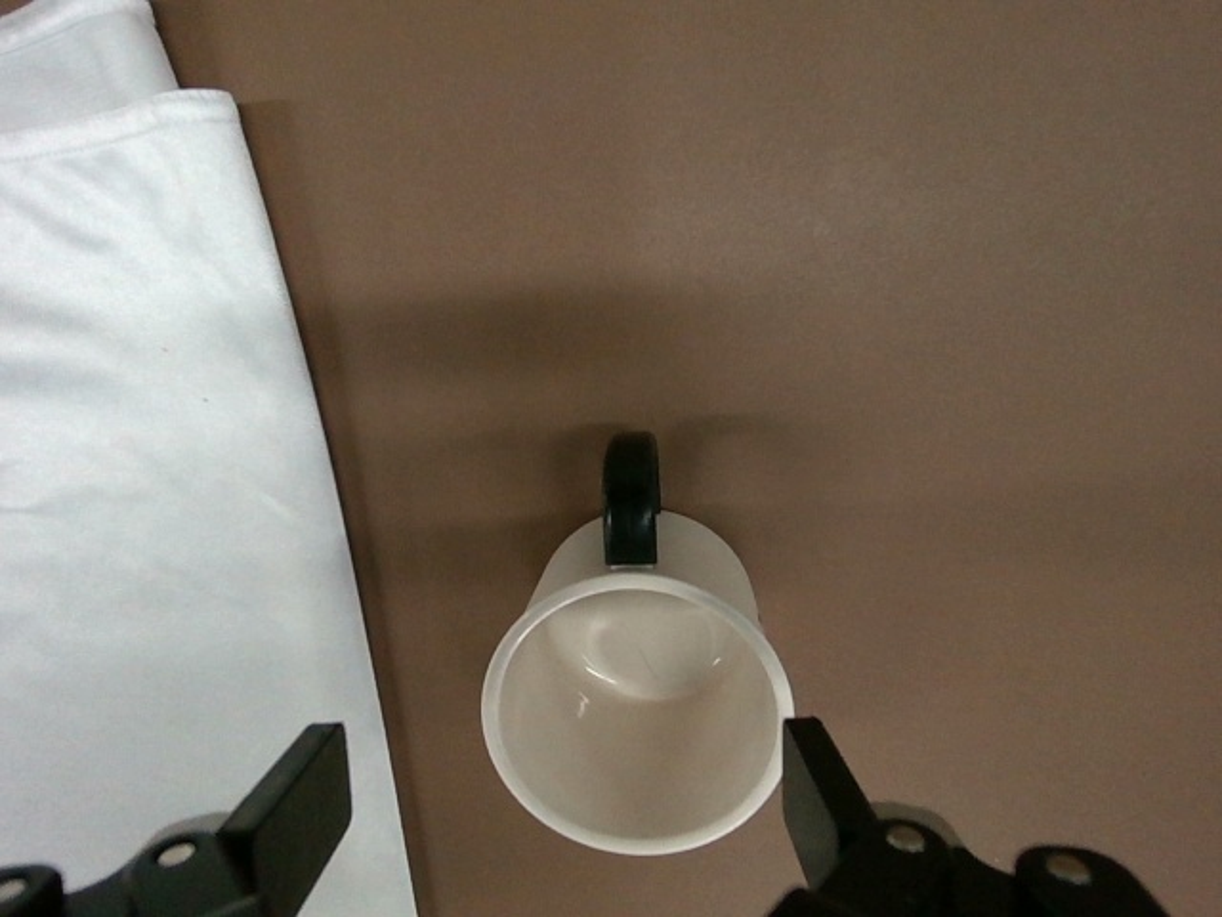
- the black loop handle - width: 1.7 centimeters.
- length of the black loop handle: 4.3 centimeters.
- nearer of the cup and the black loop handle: The black loop handle.
